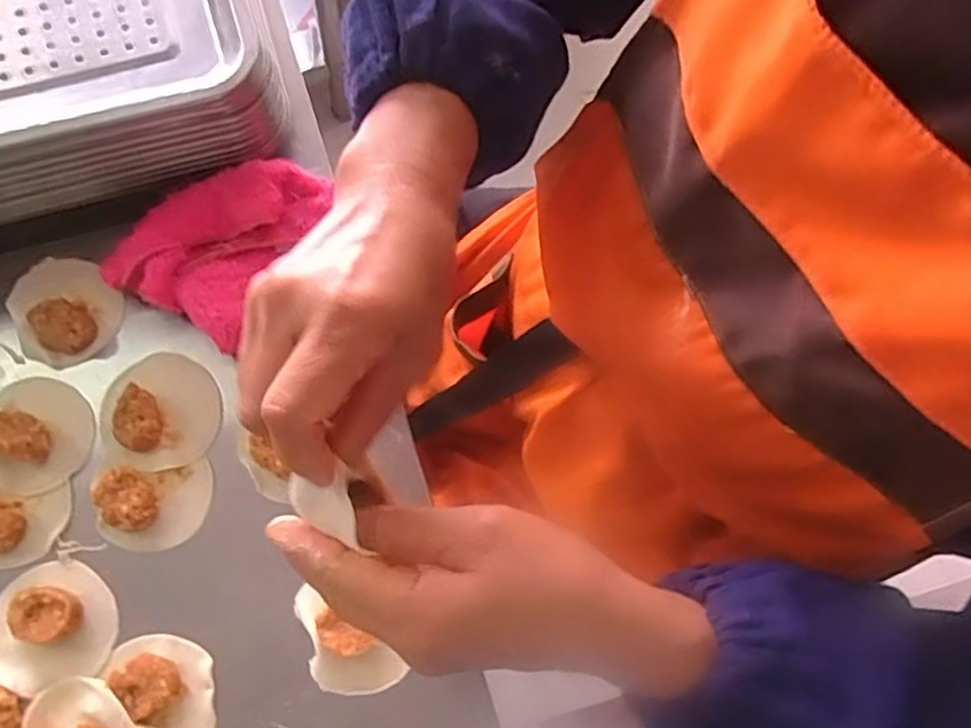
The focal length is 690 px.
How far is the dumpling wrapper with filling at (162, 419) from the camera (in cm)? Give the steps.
Edges: (99, 412), (225, 412)
Physical span: about 8.7 cm
Span in pixels = 225 - 99 = 126 px
Depth = focal length * physical span / span in pixels = 690 * 8.7 / 126 = 47.6 cm
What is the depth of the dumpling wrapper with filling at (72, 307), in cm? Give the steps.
Edges: (6, 307), (125, 307)
Physical span: about 8.6 cm
Span in pixels = 125 - 6 = 119 px
Depth = focal length * physical span / span in pixels = 690 * 8.6 / 119 = 49.9 cm
